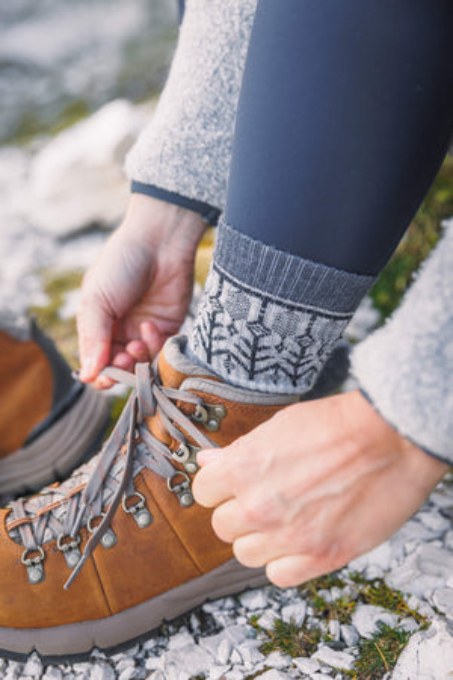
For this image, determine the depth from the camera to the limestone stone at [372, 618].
roughly 586 millimetres

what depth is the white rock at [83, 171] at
roughly 1262 millimetres

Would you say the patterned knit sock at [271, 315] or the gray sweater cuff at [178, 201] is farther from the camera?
the gray sweater cuff

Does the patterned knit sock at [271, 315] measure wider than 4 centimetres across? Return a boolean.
true

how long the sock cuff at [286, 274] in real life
roughly 88 millimetres

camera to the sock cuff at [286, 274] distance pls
roughly 528 millimetres

